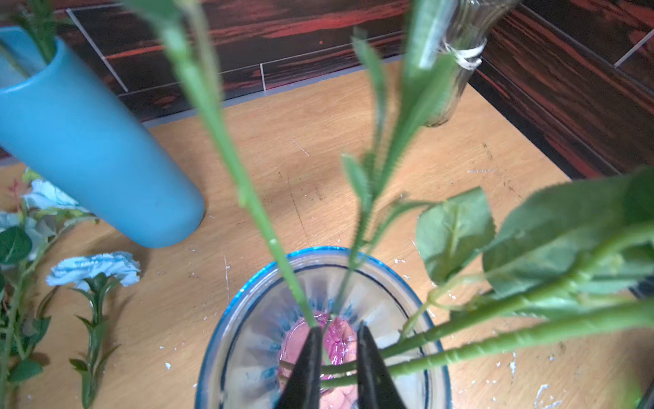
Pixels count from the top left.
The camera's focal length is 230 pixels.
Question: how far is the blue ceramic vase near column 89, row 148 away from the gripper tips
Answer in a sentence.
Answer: From the end effector fingertips to the blue ceramic vase near column 89, row 148 it is 0.234 m.

